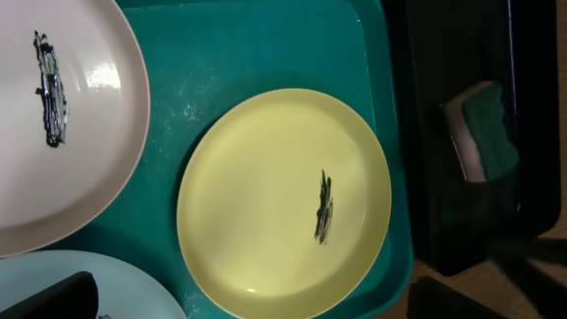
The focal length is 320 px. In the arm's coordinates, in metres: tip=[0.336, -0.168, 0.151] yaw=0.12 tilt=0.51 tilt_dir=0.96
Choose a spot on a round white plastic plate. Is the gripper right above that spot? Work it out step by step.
Round white plastic plate: at (4, 146)
Going straight down, the gripper lands at: (180, 209)
Offset right in the picture: about -0.104 m
Offset up in the picture: about 0.043 m
Picture right, in the arm's axes = (cos(yaw), sin(yaw)) = (cos(0.12), sin(0.12)) = (0.993, 0.120)
Picture up, in the arm's axes = (-sin(yaw), cos(yaw)) = (-0.120, 0.993)
Move = offset right * picture right + offset up * picture up = -0.104 * (0.993, 0.120) + 0.043 * (-0.120, 0.993) = (-0.108, 0.030) m
Target = tip + move = (0.336, -0.168) + (-0.108, 0.030) = (0.228, -0.138) m
Distance to move = sqrt((-0.108)^2 + 0.030^2) = 0.112 m
Lined up (within 0.02 m)? 0.112 >= 0.02, so no
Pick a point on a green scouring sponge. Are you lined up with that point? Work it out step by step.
Green scouring sponge: at (482, 131)
Going straight down, the gripper lands at: (180, 209)
Offset right in the picture: about 0.283 m
Offset up in the picture: about 0.062 m
Picture right, in the arm's axes = (cos(yaw), sin(yaw)) = (cos(0.12), sin(0.12)) = (0.993, 0.120)
Picture up, in the arm's axes = (-sin(yaw), cos(yaw)) = (-0.120, 0.993)
Move = offset right * picture right + offset up * picture up = 0.283 * (0.993, 0.120) + 0.062 * (-0.120, 0.993) = (0.274, 0.096) m
Target = tip + move = (0.336, -0.168) + (0.274, 0.096) = (0.610, -0.072) m
Distance to move = sqrt(0.274^2 + 0.096^2) = 0.290 m
Lined up (within 0.02 m)? 0.290 >= 0.02, so no
